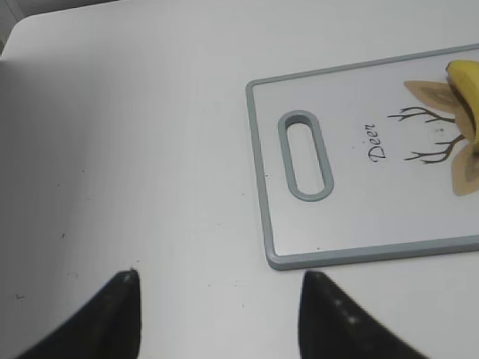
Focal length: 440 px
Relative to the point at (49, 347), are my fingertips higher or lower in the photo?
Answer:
higher
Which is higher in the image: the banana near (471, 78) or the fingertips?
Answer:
the banana near (471, 78)
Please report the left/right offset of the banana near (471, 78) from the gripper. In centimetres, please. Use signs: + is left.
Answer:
-23.0
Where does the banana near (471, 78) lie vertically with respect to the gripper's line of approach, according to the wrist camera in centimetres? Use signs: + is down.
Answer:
-2.6
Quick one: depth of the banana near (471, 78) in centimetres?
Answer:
39.8
